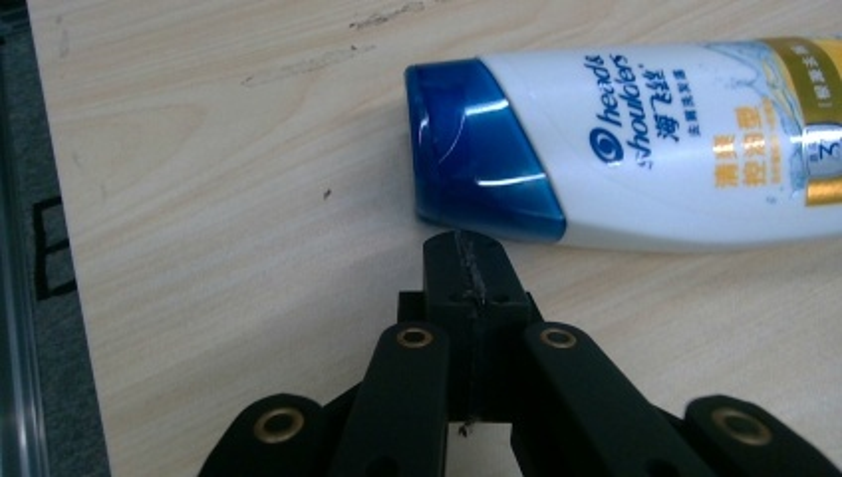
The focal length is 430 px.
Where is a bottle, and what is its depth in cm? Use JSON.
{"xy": [674, 150], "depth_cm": 10.7}
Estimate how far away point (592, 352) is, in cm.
6.8
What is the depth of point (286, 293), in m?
0.128
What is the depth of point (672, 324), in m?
0.126
